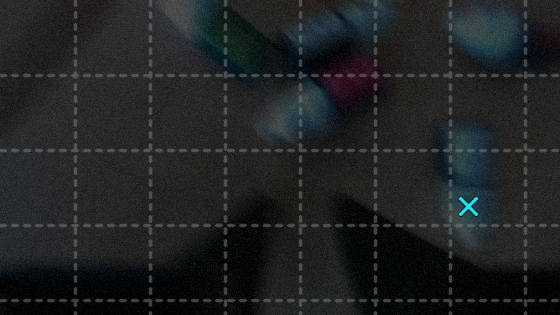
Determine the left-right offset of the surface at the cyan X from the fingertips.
2.6 inches to the right, approximately.
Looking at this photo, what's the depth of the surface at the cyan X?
Depth: 4.6 inches.
